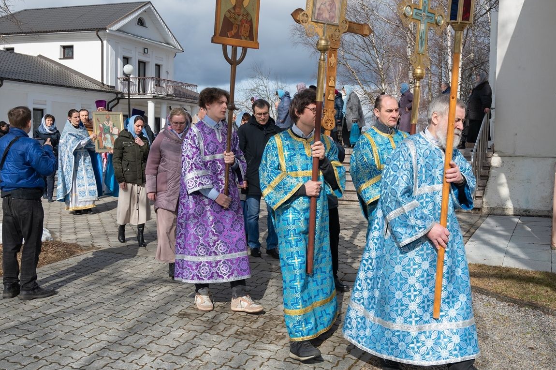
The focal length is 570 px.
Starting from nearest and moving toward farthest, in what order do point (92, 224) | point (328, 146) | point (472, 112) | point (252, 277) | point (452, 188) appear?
point (452, 188)
point (328, 146)
point (252, 277)
point (92, 224)
point (472, 112)

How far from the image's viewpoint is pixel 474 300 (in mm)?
5503

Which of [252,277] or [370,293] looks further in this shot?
[252,277]

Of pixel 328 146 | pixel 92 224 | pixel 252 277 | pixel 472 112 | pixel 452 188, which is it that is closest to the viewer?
pixel 452 188

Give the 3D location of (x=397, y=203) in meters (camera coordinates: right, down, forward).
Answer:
(0.75, 0.12, 3.55)

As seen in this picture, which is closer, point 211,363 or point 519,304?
point 211,363

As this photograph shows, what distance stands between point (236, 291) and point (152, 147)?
6.95ft

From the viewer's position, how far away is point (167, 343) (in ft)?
14.5

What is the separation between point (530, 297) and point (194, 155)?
350 centimetres

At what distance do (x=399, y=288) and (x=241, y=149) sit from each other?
14.1 feet

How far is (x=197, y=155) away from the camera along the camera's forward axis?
5.07 m

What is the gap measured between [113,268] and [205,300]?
6.66ft

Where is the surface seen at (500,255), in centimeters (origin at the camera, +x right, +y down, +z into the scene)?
(283, 90, 718)

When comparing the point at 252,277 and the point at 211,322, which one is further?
the point at 252,277

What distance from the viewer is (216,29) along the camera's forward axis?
16.2 feet

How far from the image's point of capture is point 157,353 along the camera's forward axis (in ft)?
13.7

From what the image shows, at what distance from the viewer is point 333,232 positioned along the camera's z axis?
17.1 feet

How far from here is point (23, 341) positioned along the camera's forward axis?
14.5 feet

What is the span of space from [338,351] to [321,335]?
13.0 inches

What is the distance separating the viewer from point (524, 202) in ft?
34.5

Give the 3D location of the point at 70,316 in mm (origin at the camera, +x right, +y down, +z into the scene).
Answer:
(-1807, 1144, 5059)

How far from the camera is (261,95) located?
123 ft

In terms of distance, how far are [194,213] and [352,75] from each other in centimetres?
2333
